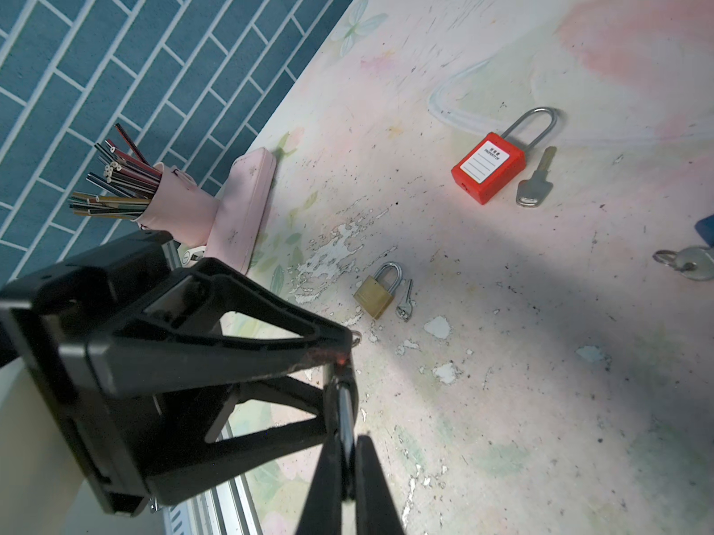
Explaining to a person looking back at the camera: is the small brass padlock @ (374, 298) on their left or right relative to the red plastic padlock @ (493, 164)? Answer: Right.
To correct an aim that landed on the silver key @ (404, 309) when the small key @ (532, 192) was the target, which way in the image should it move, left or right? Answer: Right.
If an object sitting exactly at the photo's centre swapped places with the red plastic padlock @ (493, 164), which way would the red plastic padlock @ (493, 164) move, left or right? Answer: Left.
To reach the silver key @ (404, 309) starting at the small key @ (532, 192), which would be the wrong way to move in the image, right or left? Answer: Right.
